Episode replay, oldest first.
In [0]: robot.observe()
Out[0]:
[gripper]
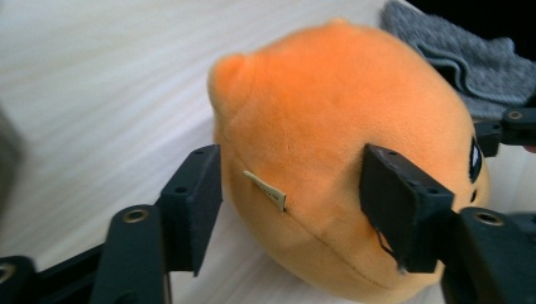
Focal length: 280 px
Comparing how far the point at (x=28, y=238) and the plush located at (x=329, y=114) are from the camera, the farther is the point at (x=28, y=238).
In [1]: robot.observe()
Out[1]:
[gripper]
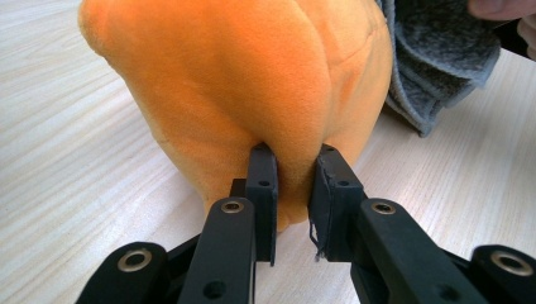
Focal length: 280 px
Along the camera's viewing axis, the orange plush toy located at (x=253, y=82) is 9 centimeters out.
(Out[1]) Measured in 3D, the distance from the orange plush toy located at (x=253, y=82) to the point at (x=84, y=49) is 20 centimeters.
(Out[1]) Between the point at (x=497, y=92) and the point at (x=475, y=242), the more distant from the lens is the point at (x=497, y=92).
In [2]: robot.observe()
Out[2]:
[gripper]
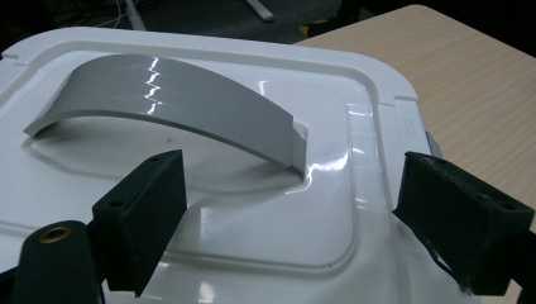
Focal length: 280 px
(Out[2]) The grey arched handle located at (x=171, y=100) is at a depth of 11 centimeters.
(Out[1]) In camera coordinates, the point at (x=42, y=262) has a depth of 13 centimeters.
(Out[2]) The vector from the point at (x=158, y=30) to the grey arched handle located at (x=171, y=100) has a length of 183 centimeters.
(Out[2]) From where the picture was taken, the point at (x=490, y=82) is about 37 centimeters away.
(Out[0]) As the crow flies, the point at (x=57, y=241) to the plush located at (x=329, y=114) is 15 centimeters.
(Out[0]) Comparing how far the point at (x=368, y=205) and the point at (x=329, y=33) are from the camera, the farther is the point at (x=329, y=33).
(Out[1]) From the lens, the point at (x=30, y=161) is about 16 centimeters away.
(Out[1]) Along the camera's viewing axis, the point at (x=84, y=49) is 22 centimeters out.
